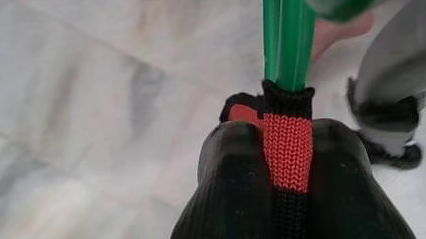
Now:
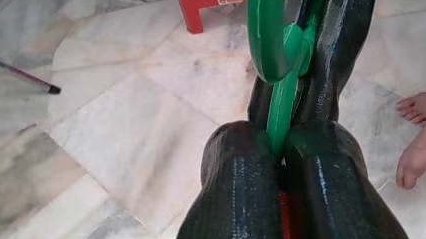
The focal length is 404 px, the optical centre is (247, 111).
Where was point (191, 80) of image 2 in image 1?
[78, 4]
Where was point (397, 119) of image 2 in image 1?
hidden
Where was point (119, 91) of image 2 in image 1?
out of view
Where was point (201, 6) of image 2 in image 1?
out of view
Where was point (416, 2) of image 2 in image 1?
out of view
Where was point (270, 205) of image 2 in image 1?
on the gripper
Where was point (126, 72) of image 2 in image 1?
[0, 3]
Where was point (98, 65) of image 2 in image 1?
out of view
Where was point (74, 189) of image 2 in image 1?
out of view
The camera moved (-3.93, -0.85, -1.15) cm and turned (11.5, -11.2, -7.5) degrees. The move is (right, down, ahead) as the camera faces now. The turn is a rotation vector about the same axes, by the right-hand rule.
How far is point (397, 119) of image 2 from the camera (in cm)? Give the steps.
In image 1: hidden, so can't triangulate
Depth by eye ≈ 97.6 cm
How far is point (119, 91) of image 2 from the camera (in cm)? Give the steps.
In image 1: out of view, so can't triangulate
Depth by eye ≈ 118.8 cm
